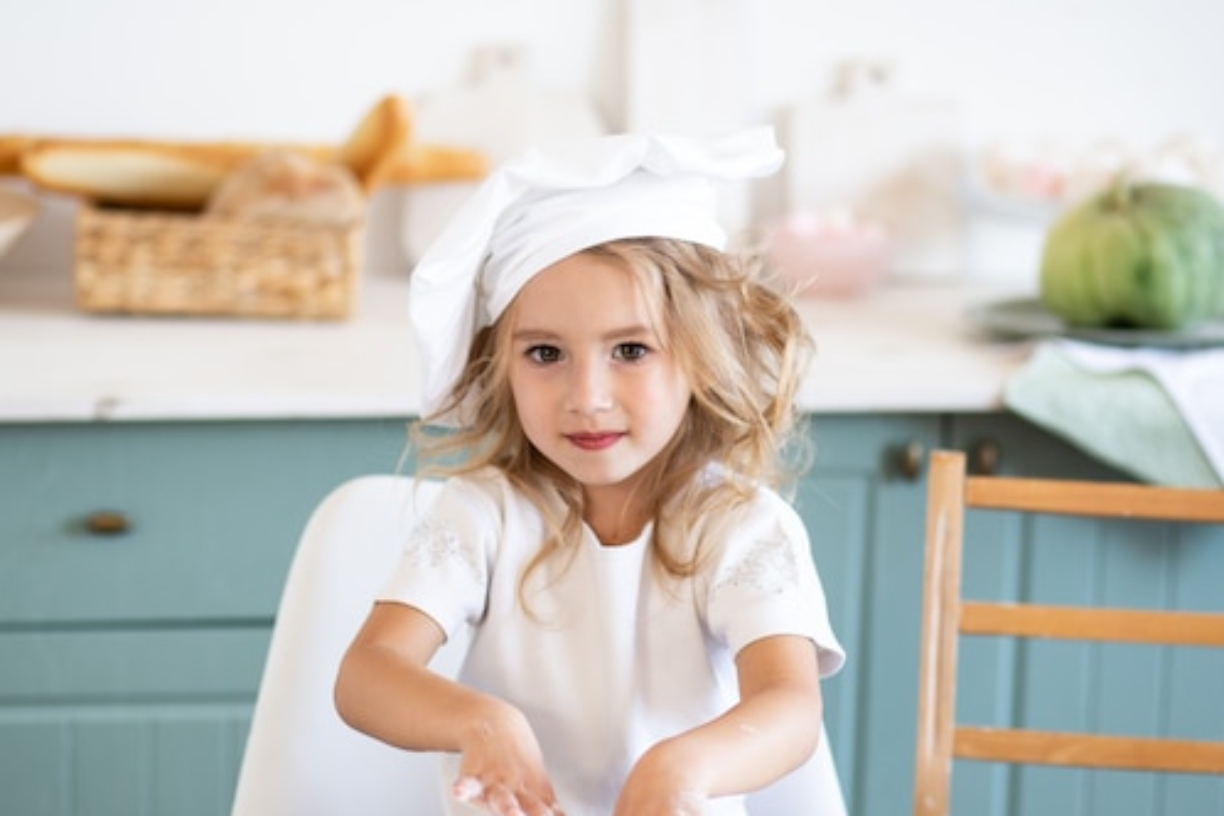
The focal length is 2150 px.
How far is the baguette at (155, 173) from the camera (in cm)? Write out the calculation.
Edges: (21, 154), (247, 159)
Actual span ~ 25.4 cm
Span in pixels = sqrt((247 - 21)**2 + (159 - 154)**2) = 226 px
Distance = focal length * actual span / span in pixels = 2150 * 25.4 / 226 = 241.6 cm
